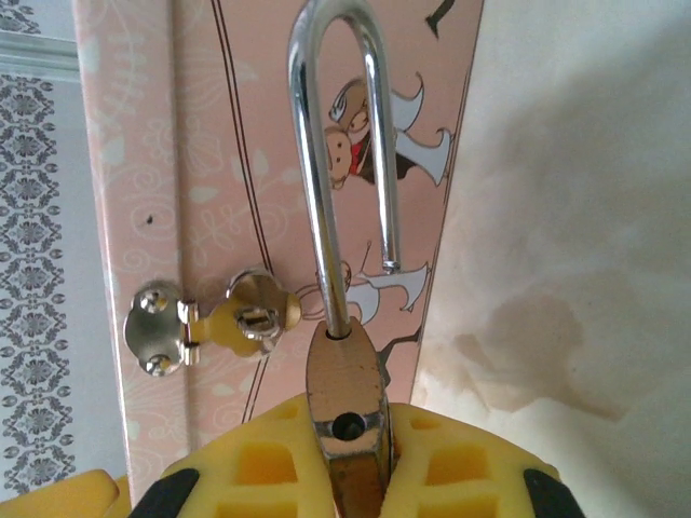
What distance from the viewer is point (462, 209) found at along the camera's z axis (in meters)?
0.11

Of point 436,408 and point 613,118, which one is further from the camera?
point 436,408

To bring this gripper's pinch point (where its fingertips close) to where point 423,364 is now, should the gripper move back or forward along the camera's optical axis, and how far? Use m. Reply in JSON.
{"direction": "forward", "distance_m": 0.042}

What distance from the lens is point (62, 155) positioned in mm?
584

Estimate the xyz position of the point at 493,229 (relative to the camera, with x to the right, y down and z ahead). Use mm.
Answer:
(37, -8, 105)

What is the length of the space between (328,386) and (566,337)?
0.170 feet

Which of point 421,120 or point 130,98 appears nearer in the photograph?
point 130,98

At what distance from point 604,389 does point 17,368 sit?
0.64 metres

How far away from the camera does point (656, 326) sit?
0.07 metres

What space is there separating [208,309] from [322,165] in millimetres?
53

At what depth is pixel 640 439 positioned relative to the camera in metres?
0.08

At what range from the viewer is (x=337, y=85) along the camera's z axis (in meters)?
0.09

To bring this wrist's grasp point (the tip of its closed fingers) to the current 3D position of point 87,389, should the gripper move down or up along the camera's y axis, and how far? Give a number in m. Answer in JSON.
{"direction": "down", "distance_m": 0.129}

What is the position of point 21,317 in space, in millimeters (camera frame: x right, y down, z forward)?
(-412, 69, 532)

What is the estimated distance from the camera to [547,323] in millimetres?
93

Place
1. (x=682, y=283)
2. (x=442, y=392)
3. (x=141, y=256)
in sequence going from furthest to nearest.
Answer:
(x=442, y=392) → (x=141, y=256) → (x=682, y=283)

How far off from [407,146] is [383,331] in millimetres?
55

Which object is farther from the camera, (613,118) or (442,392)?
(442,392)

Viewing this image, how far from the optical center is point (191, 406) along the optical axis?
0.12m

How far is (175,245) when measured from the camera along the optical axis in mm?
91

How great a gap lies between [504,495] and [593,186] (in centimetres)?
5.9

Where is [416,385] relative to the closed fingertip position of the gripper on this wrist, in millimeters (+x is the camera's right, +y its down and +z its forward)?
(23, 5, 47)

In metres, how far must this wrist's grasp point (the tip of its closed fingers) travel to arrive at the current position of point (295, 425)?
0.02

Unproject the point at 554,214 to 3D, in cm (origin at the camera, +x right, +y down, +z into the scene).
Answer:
(4.4, -1.0, 8.9)

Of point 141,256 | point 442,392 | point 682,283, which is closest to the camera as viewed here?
point 682,283

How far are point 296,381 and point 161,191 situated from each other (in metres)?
0.07

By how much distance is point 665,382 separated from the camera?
0.239 ft
